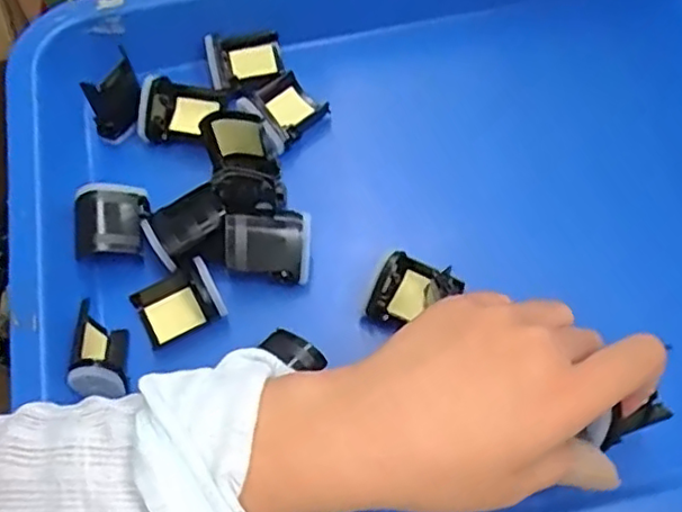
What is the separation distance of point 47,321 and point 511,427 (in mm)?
214

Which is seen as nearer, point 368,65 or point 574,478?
point 574,478

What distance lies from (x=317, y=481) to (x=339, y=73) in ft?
0.966

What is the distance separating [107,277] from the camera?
0.349 meters

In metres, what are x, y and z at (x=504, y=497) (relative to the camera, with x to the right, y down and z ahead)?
(0.058, 0.086, 0.230)

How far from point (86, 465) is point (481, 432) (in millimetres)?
130

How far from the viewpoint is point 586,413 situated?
0.224m

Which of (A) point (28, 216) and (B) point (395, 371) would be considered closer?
(B) point (395, 371)

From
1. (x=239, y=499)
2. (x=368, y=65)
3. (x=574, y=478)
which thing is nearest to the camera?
(x=239, y=499)

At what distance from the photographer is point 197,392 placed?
0.747 feet

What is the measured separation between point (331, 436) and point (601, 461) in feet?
0.374

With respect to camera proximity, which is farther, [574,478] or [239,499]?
[574,478]

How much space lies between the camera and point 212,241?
13.87 inches

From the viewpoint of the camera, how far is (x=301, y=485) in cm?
21.3

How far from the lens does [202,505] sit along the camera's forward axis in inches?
8.01

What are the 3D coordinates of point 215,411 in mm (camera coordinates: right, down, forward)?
(-41, 52, 220)

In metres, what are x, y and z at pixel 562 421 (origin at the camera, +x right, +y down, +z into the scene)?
(0.074, 0.057, 0.221)

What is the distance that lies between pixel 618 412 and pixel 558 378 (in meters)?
0.045

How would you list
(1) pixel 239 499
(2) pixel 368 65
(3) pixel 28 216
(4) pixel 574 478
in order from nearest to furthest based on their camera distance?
1. (1) pixel 239 499
2. (4) pixel 574 478
3. (3) pixel 28 216
4. (2) pixel 368 65

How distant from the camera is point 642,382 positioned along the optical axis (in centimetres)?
22.9

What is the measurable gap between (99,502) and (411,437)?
103mm

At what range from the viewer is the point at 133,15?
409 millimetres

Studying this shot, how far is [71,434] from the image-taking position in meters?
0.230
